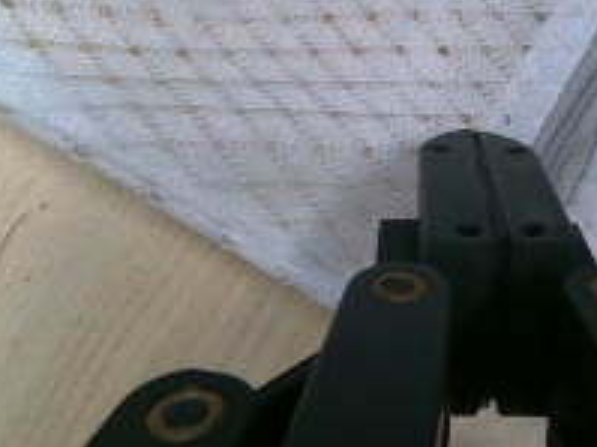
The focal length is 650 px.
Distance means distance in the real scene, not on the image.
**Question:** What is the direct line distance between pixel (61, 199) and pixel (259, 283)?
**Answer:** Approximately 3 cm

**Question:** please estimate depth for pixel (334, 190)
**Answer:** Approximately 11 cm

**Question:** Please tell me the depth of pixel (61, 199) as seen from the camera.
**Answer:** Approximately 11 cm

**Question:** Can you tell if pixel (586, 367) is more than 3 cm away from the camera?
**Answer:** Yes

